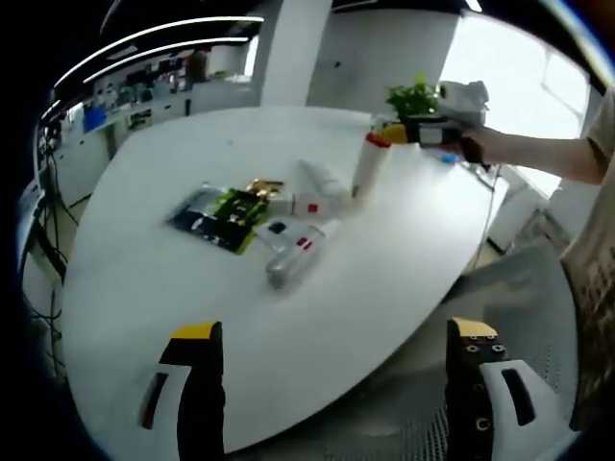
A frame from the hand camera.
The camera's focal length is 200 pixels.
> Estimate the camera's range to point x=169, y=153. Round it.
Point x=169, y=153 sits about 40cm away.
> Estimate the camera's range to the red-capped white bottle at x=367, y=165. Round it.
The red-capped white bottle at x=367, y=165 sits about 30cm away.
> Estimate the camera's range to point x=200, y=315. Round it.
Point x=200, y=315 sits about 17cm away.
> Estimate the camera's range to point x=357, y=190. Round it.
Point x=357, y=190 sits about 34cm away.
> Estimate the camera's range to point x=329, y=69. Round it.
Point x=329, y=69 sits about 239cm away.
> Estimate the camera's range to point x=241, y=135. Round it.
Point x=241, y=135 sits about 53cm away.
